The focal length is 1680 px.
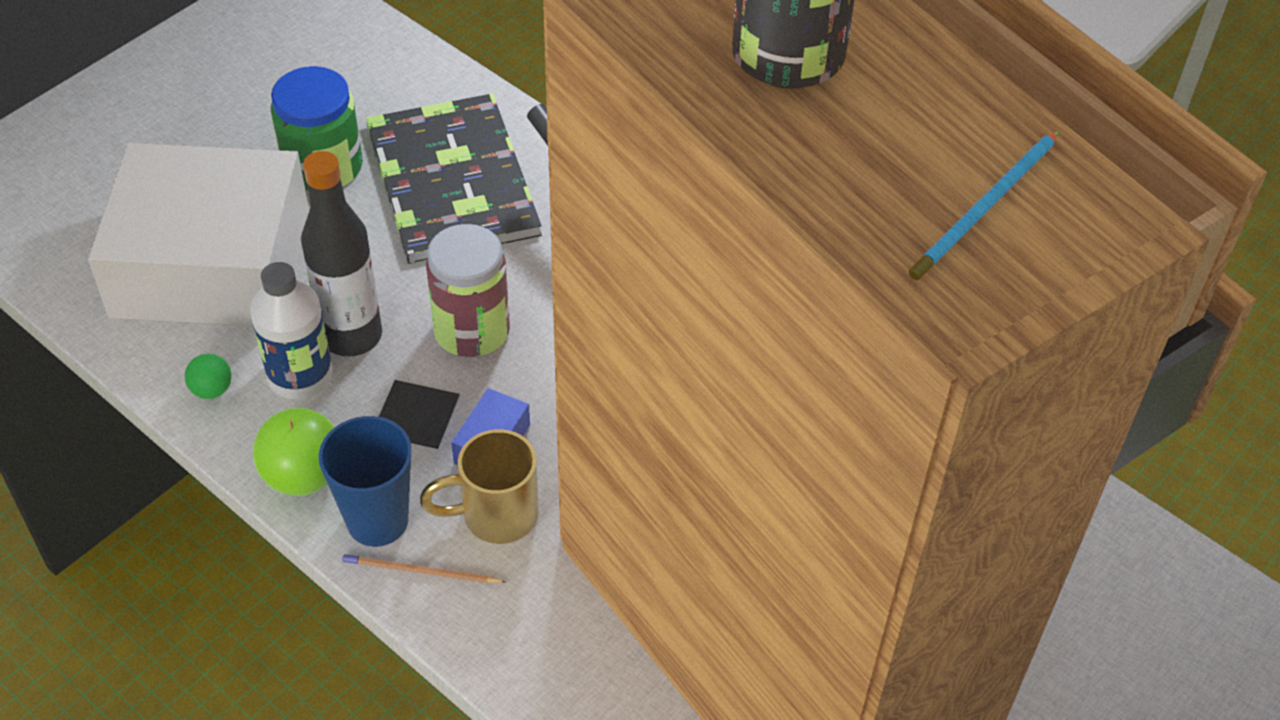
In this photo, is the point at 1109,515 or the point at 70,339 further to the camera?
the point at 70,339

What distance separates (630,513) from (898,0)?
18.62 inches

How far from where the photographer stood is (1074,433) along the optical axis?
962 millimetres

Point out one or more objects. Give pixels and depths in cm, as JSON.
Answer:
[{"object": "box", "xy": [196, 231], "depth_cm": 159.3}, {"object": "book", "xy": [451, 173], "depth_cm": 174.6}]

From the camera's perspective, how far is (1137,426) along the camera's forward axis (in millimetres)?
1121

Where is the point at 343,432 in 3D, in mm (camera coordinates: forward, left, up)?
(1439, 254, -62)

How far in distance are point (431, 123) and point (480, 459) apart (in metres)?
0.465

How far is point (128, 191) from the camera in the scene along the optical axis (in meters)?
1.623

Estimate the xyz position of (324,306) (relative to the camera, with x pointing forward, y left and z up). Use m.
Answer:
(1.559, 0.293, 0.050)

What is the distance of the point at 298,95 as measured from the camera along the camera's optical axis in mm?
1681

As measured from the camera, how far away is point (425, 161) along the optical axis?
1.757 m

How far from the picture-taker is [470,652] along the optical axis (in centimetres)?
141.9

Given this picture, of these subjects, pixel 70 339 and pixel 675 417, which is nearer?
pixel 675 417

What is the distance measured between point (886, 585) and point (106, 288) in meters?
0.919

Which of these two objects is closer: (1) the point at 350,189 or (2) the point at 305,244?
(2) the point at 305,244

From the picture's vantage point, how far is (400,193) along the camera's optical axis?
1.727 metres

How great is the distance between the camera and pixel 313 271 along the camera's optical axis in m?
1.526

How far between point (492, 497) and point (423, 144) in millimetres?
498
